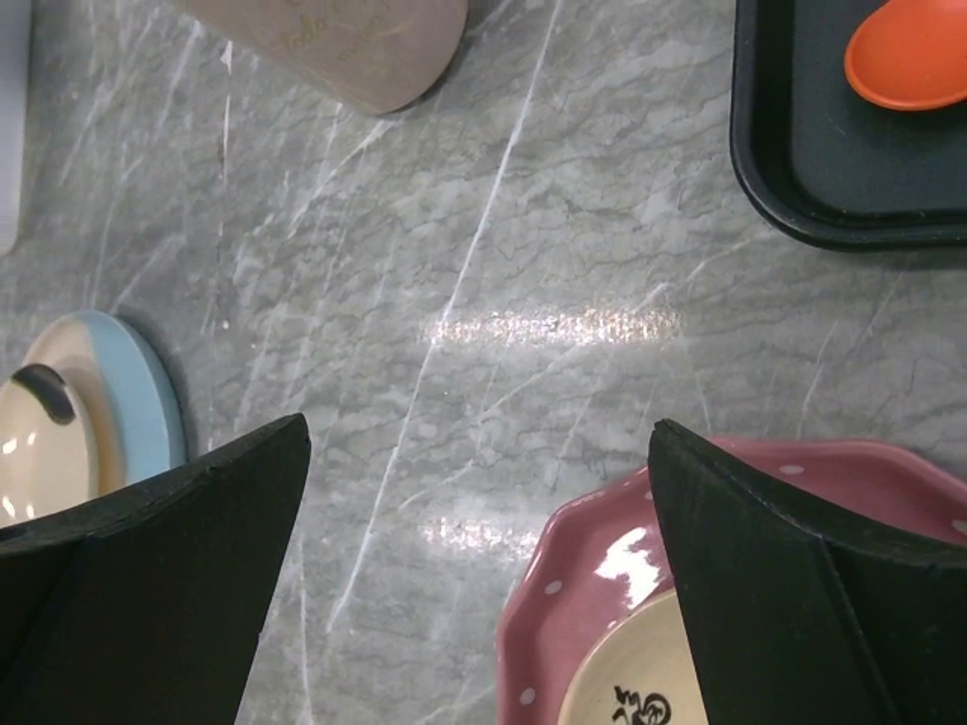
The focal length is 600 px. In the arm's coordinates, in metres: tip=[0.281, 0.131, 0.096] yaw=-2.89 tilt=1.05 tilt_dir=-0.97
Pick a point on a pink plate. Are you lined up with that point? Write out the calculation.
Pink plate: pixel (599, 562)
Where the gripper would land if it went straight down: (602, 424)
Error right in the picture ≈ 0.002 m
Error up in the picture ≈ -0.049 m
Picture right, in the arm's axes = (cos(yaw), sin(yaw)) = (cos(-2.89), sin(-2.89)) = (-0.969, -0.249)
Picture up, in the arm's axes = (-sin(yaw), cos(yaw)) = (0.249, -0.969)
Move = error right * picture right + error up * picture up = 0.002 * (-0.969, -0.249) + (-0.049) * (0.249, -0.969) = (-0.014, 0.047) m
Goal = tip + move = (0.281, 0.131) + (-0.014, 0.047) = (0.267, 0.178) m
Distance to move = sqrt((-0.014)^2 + 0.047^2) = 0.049 m
Lined up (within 0.02 m)? 0.049 >= 0.02, so no
